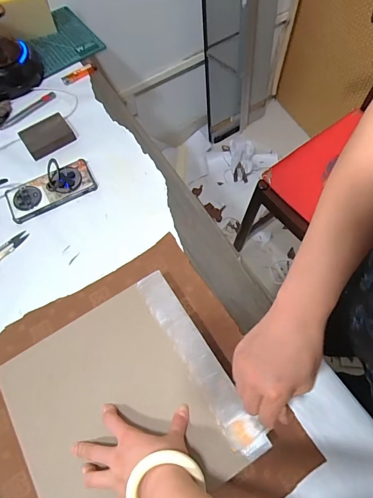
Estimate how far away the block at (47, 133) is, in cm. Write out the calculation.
Edge pixels: (26, 147), (69, 125)
Physical size ~ 10.7 cm
Apparent size = sqrt((69 - 26)**2 + (147 - 125)**2) = 48 px
Focal length ~ 350 px
Distance from the camera = focal length * physical size / apparent size = 350 * 10.7 / 48 = 78.0 cm
